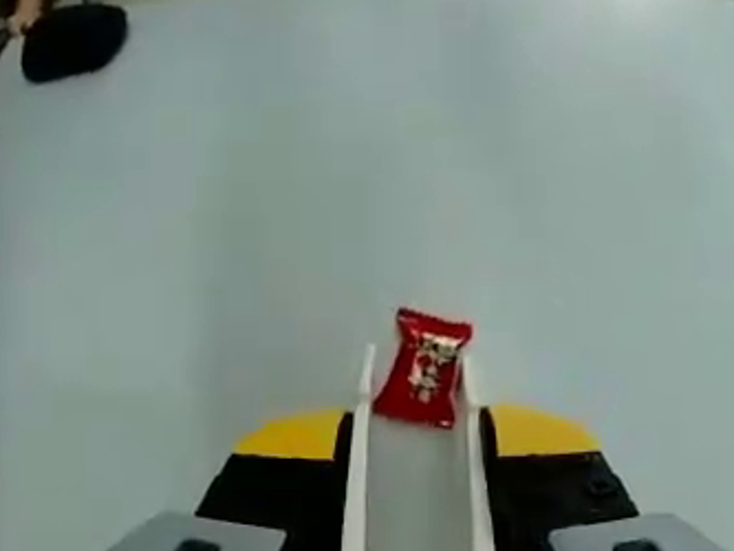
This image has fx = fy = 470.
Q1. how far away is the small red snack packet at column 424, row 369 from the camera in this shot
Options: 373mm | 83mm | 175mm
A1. 175mm

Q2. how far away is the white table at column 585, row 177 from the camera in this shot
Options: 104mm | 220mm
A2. 220mm

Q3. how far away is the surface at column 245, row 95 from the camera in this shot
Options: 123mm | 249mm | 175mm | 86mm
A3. 249mm

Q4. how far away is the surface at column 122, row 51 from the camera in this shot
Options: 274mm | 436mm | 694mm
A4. 274mm

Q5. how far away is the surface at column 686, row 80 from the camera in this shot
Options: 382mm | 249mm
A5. 249mm

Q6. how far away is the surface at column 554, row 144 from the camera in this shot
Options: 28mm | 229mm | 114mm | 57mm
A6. 229mm

